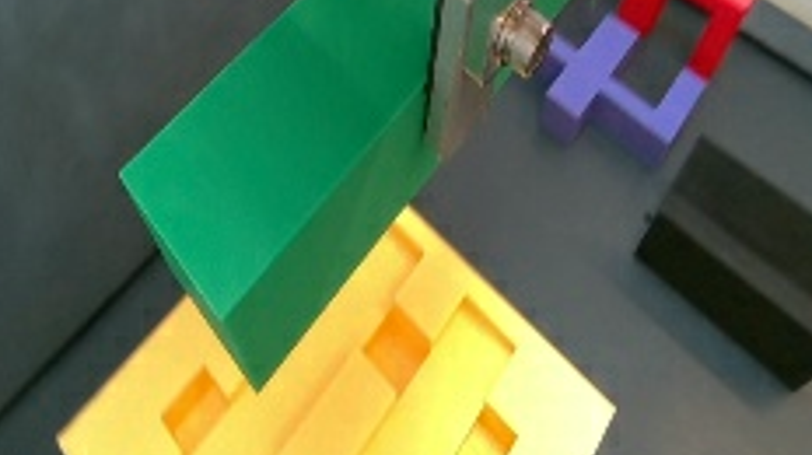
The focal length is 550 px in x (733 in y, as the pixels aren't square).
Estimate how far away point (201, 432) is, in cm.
33.8
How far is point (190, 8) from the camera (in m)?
0.430
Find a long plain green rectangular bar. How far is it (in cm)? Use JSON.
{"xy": [281, 176], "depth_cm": 12.7}
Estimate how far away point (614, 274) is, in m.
0.411
